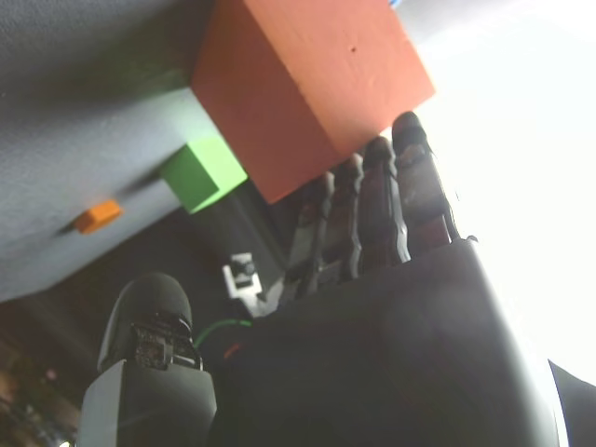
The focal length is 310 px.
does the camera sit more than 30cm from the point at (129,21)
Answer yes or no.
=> No
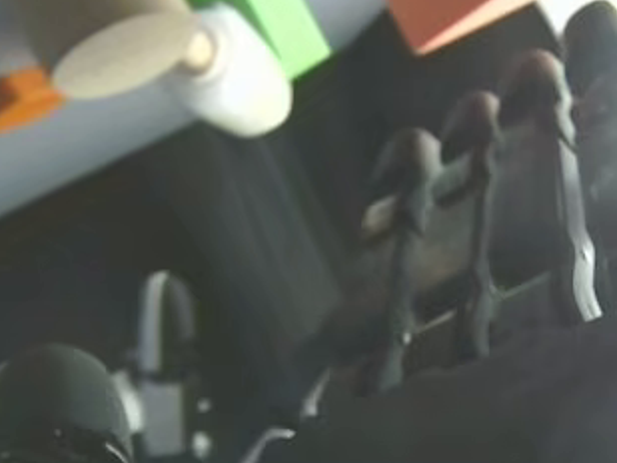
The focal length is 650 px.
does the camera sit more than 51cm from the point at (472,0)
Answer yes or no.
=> No
